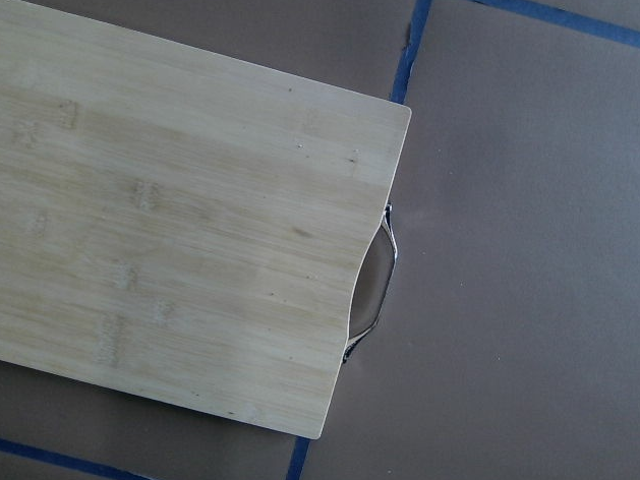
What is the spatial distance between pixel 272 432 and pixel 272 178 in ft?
0.622

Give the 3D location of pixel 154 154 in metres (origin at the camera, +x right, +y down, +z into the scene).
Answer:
(-0.113, -0.058, 0.320)

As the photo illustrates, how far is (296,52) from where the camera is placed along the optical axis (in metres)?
0.324

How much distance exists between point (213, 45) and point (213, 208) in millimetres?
113

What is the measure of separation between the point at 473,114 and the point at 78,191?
0.279 m

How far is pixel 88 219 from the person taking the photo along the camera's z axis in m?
0.326

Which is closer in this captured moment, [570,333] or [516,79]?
[516,79]

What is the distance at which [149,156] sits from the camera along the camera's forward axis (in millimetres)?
320

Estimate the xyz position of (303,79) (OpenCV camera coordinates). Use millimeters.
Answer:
(-11, -108, 316)

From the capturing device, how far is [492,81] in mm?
326

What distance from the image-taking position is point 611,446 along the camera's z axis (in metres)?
0.357

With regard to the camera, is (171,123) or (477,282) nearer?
(171,123)

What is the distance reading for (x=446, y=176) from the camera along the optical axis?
33.4 cm

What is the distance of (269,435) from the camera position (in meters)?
0.354

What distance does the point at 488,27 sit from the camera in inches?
12.68

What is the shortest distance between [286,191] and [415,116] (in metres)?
0.105

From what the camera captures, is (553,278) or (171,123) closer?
(171,123)

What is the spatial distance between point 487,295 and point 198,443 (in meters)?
0.242

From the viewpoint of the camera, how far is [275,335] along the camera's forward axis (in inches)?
13.18

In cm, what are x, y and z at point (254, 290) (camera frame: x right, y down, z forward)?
(-4.6, 3.5, 33.0)

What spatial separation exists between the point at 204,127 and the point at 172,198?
0.053 m
